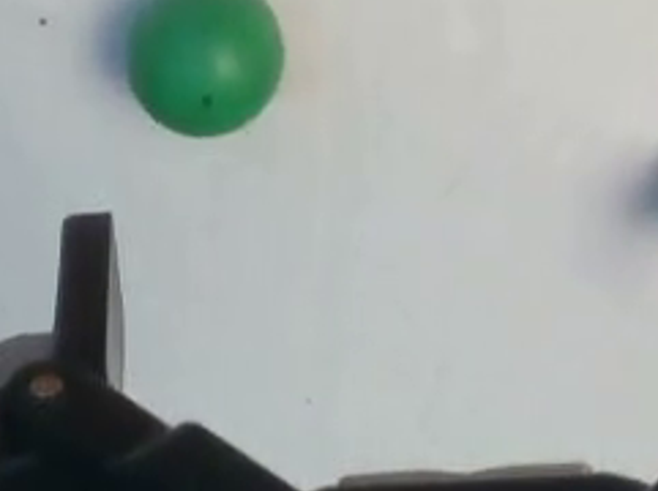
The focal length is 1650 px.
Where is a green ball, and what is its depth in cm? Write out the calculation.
Location: (206, 39)
Endpoints: (129, 54), (282, 54)
Size in the image = 282 - 129 = 153 px
Physical size ≈ 4.2 cm
Depth = focal length · physical size / size in the image = 1650 · 4.2 / 153 = 45.3 cm
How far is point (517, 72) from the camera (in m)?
0.494
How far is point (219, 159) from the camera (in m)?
0.512
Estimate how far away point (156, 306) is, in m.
0.553
